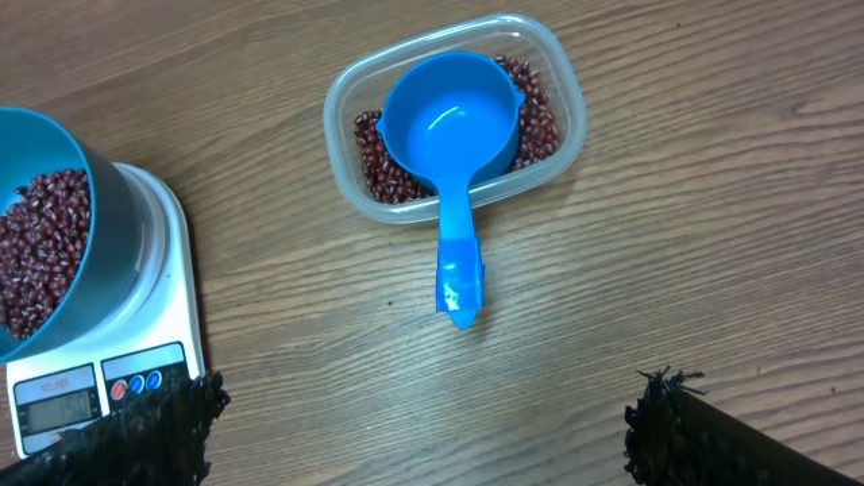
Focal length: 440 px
- Scanning the photo from top to bottom, which of the handle at 461,267 or the small blue scoop at 448,123 would you reach first?
- The small blue scoop.
- If fog creeps into the image from the bottom edge, which of the small blue scoop at 448,123 or the handle at 461,267 is swallowed first?
- The handle.
- Suppose the arm on whichever side of the frame is closer handles the bowl at 41,149. Is that the left-side arm?
- Yes.
